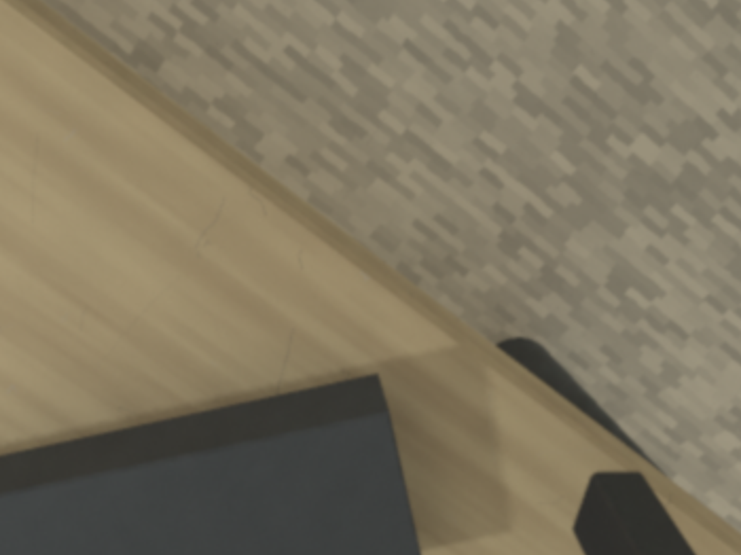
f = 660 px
Which side of the fingers is the box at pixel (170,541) on, and how far over (inches)?
1.0 inches to the left.
What's the approach distance from the fingertips to the box (inches)?
Roughly 1.8 inches ahead of the tips.
fingertips to the spot at pixel (339,450), forward component along the gripper's pointing direction only (inches)?
Roughly 1.9 inches ahead of the tips.
To get my fingers lined up with the spot at pixel (339,450), which way and how far do I move sideways (inches)?
0.7 inches to the right to line up with the spot at pixel (339,450).
